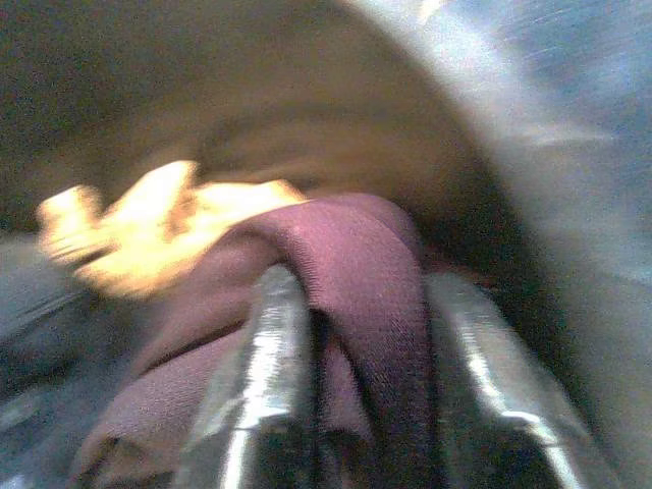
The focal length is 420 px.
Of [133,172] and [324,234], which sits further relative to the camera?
[133,172]

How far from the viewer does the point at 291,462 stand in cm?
5.8

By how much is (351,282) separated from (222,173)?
0.179m

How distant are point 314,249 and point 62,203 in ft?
0.672

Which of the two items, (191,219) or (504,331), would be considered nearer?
(504,331)

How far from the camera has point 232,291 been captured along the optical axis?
98 millimetres

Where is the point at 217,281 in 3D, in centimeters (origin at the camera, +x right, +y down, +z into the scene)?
(-2.6, 1.0, 10.3)

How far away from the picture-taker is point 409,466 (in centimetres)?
7.6

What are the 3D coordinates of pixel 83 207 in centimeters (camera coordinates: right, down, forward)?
(-13.5, -1.9, 23.3)

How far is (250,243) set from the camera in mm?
105

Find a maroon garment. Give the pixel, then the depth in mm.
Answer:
(346, 265), 82 mm

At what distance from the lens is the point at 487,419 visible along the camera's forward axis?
5.9 cm

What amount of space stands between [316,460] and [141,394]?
5.7 centimetres

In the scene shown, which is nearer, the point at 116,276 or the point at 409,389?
the point at 409,389

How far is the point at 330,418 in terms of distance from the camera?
0.236 ft

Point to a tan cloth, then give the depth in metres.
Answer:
(153, 229), 0.224 metres

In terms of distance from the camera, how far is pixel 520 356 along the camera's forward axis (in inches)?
2.56

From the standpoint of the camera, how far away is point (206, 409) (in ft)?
0.203

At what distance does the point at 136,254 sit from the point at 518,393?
8.21 inches
